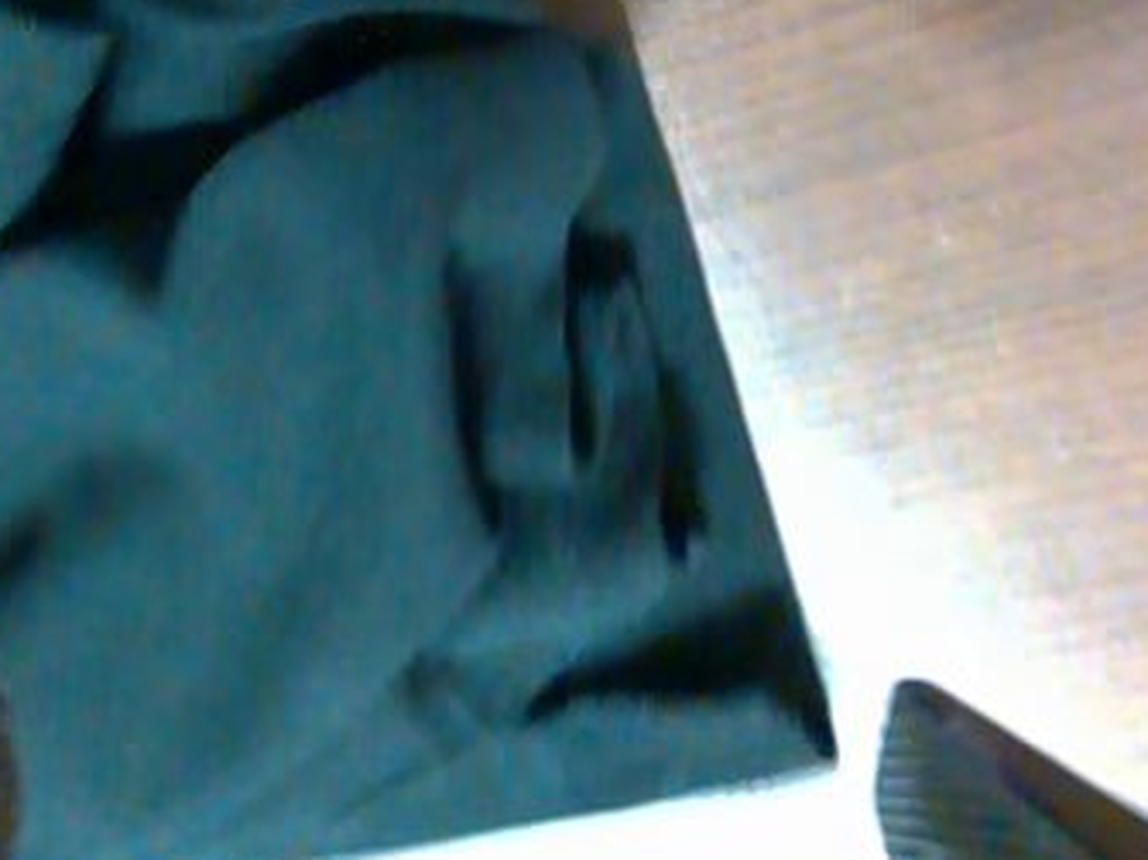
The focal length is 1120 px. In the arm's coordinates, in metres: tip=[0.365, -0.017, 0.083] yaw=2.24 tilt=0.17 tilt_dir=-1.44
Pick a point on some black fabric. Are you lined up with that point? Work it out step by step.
Black fabric: at (32, 310)
Spot straight below the gripper: (523, 408)
Error right in the picture ≈ -0.079 m
Error up in the picture ≈ 0.013 m
Picture right, in the arm's axes = (cos(yaw), sin(yaw)) = (cos(2.24), sin(2.24)) = (-0.620, 0.784)
Picture up, in the arm's axes = (-sin(yaw), cos(yaw)) = (-0.784, -0.620)
Move = error right · picture right + error up · picture up = -0.079 · (-0.620, 0.784) + 0.013 · (-0.784, -0.620) = (0.039, -0.070) m
Goal = tip + move = (0.365, -0.017) + (0.039, -0.070) = (0.404, -0.087) m
Distance to move = √(0.039² + (-0.070)²) = 0.080 m
Lined up (within 0.02 m)? 0.080 ≥ 0.02, so no
